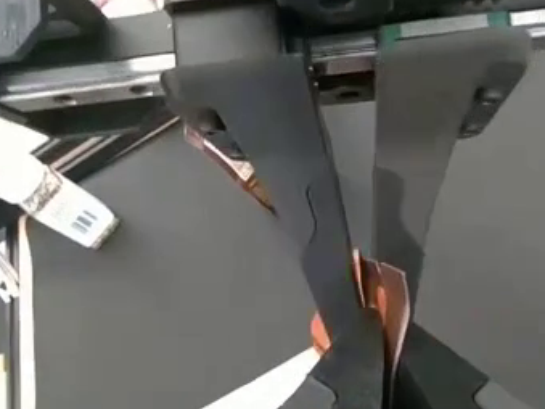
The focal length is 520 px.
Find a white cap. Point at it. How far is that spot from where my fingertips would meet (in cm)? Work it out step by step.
Where the fingertips would meet: pixel (385, 328), depth ≈ 10.9 cm
White cap: pixel (20, 174), depth ≈ 46.2 cm
Forward = object depth − fingertip depth = 46.2 − 10.9 = 35.3 cm
Right of the fingertips ≈ -29.3 cm
Down from the fingertips ≈ -7.6 cm
Distance = √(forward² + right² + down²) = √(35.3² + (-29.3)² + (-7.6)²) = 46.5 cm
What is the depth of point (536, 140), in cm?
40.2
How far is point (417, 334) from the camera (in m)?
0.092
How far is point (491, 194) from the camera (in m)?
0.397
